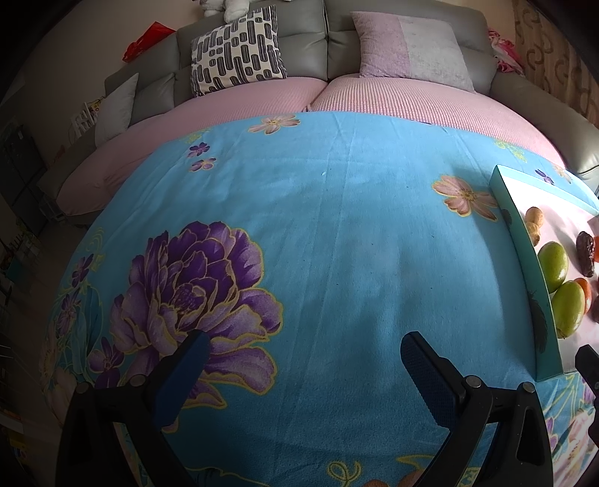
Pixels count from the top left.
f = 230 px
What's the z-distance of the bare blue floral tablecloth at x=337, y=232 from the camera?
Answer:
The bare blue floral tablecloth at x=337, y=232 sits about 18.7 centimeters away.
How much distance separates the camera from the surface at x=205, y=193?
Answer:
Estimated at 24.9 centimeters.
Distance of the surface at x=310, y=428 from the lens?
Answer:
Close to 10.7 centimeters.
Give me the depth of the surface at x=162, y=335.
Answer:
Estimated at 15.1 centimeters.
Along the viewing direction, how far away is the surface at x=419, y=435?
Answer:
Approximately 9.2 centimeters.
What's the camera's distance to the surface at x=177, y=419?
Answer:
About 11.3 centimeters from the camera.
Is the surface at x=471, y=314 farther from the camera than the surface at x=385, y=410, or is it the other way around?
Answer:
The surface at x=471, y=314 is farther.
